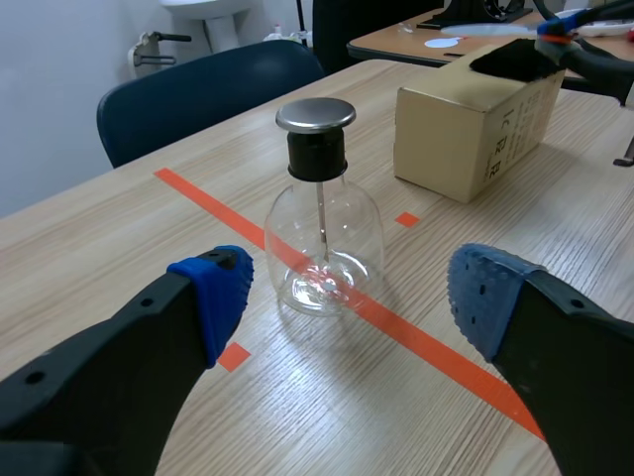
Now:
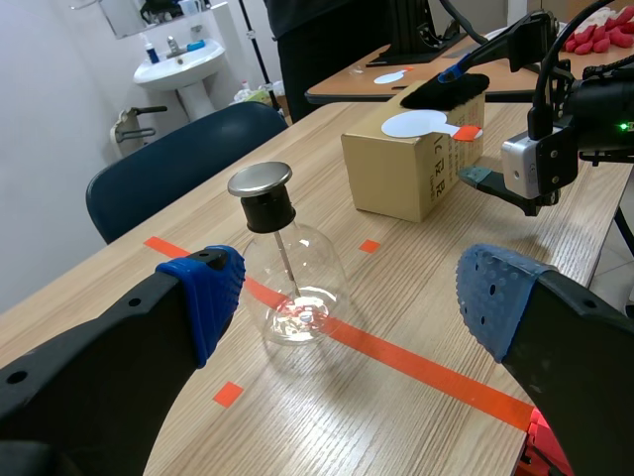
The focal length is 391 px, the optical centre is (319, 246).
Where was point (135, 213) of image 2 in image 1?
[148, 140]
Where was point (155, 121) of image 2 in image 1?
[176, 50]
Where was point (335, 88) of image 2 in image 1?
[380, 44]
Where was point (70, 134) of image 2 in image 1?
[86, 47]
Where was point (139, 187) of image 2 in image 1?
[156, 112]
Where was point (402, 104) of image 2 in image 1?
[472, 66]
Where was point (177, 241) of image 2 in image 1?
[191, 177]
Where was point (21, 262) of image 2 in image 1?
[18, 173]
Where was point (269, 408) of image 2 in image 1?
[278, 380]
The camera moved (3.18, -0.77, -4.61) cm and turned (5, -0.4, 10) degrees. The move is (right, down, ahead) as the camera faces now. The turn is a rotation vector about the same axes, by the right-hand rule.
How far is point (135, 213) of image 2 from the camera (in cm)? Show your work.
Match in image 1: (148, 140)
Lens distortion: small
Without the rotation = (148, 140) rotated by (-5, 0.4, -10) degrees = (141, 206)
Disparity in y = 206 - 213 = -7 px, too small to triangulate
Depth by eye ≈ 65.8 cm
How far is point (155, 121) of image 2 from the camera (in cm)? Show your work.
Match in image 1: (176, 50)
Lens distortion: small
Without the rotation = (176, 50) rotated by (-5, 0.4, -10) degrees = (156, 117)
Disparity in y = 117 - 121 = -4 px, too small to triangulate
Depth by eye ≈ 260.5 cm
